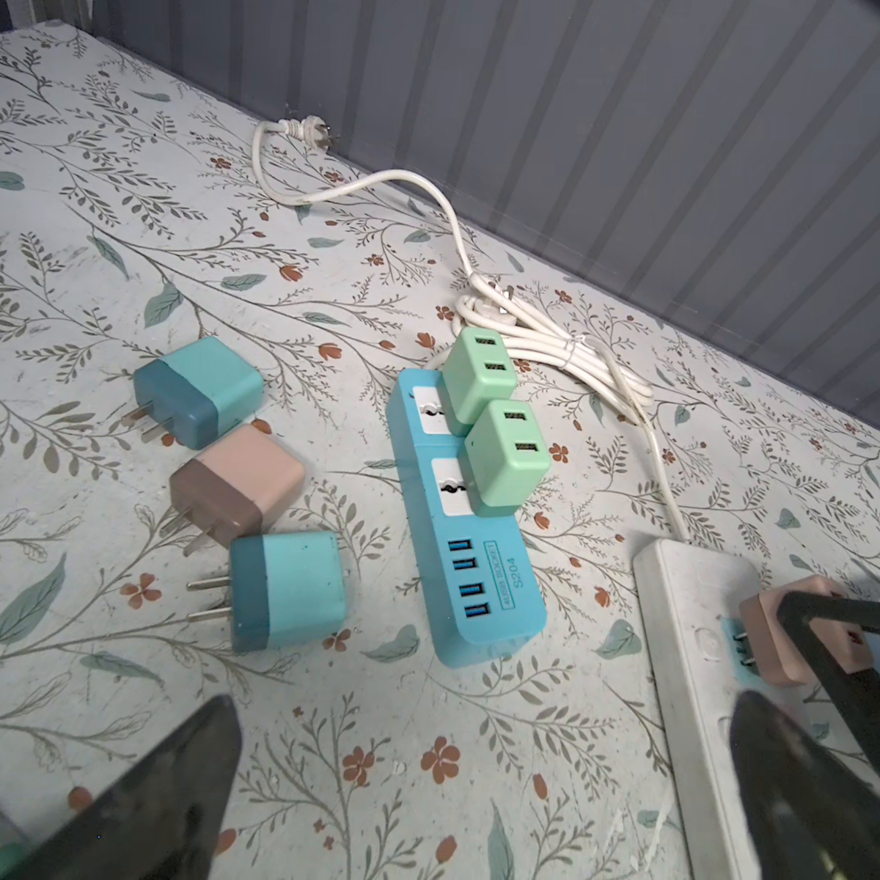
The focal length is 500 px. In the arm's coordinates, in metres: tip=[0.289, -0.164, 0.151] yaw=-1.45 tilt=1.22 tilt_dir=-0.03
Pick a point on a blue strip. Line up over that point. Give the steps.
Blue strip: at (488, 587)
Going straight down, the gripper lands at: (341, 821)
Error right in the image ≈ 0.050 m
Error up in the image ≈ 0.085 m
Image right, in the arm's axes = (cos(yaw), sin(yaw)) = (cos(-1.45), sin(-1.45)) = (0.121, -0.993)
Image up, in the arm's axes = (-sin(yaw), cos(yaw)) = (0.993, 0.121)
Move = error right · image right + error up · image up = 0.050 · (0.121, -0.993) + 0.085 · (0.993, 0.121) = (0.090, -0.039) m
New position = tip + move = (0.289, -0.164) + (0.090, -0.039) = (0.379, -0.203) m
Length of the move = √(0.090² + (-0.039)²) = 0.098 m
Already lined up (within 0.02 m)? 0.098 ≥ 0.02, so no
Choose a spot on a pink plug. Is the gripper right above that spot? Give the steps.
Pink plug: at (777, 633)
Going straight down, the gripper lands at: (341, 821)
Error right in the image ≈ 0.194 m
Error up in the image ≈ 0.072 m
Image right, in the arm's axes = (cos(yaw), sin(yaw)) = (cos(-1.45), sin(-1.45)) = (0.121, -0.993)
Image up, in the arm's axes = (-sin(yaw), cos(yaw)) = (0.993, 0.121)
Move = error right · image right + error up · image up = 0.194 · (0.121, -0.993) + 0.072 · (0.993, 0.121) = (0.095, -0.184) m
New position = tip + move = (0.289, -0.164) + (0.095, -0.184) = (0.384, -0.348) m
Length of the move = √(0.095² + (-0.184)²) = 0.207 m
Lined up (within 0.02 m)? 0.207 ≥ 0.02, so no
